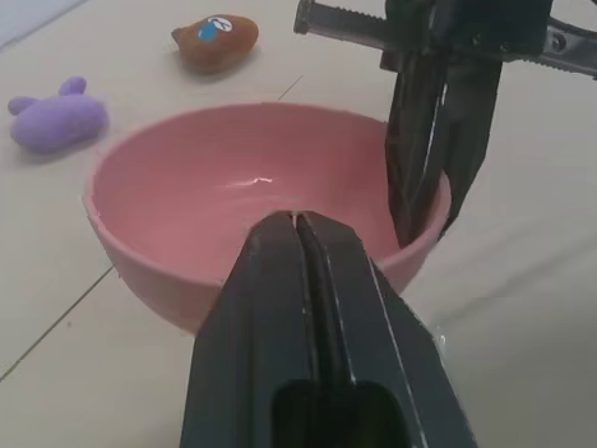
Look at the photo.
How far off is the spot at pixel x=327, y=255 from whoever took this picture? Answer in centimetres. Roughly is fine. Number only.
7
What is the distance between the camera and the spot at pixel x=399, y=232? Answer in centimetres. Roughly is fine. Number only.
18
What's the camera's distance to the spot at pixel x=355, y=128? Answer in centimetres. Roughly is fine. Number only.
21
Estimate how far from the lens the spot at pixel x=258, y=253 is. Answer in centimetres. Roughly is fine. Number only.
7
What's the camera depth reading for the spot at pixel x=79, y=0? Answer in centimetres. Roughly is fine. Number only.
70
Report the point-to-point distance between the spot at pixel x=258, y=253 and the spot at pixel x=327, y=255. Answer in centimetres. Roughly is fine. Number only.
1
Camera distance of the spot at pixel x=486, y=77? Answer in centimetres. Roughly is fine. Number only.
17
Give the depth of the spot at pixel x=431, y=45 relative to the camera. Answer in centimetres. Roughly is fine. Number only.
16
